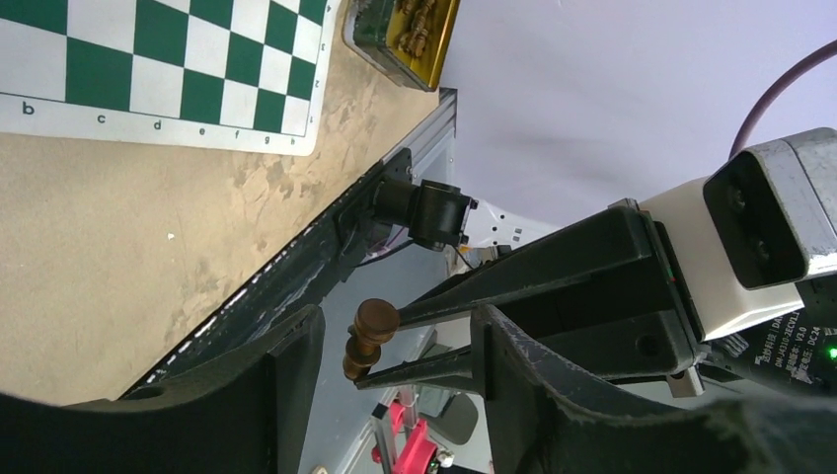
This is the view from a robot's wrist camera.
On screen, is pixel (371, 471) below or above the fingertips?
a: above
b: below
b
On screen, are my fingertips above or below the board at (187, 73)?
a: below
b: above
a
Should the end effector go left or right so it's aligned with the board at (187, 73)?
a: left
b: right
a
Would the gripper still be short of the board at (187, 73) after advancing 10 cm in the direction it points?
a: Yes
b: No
a
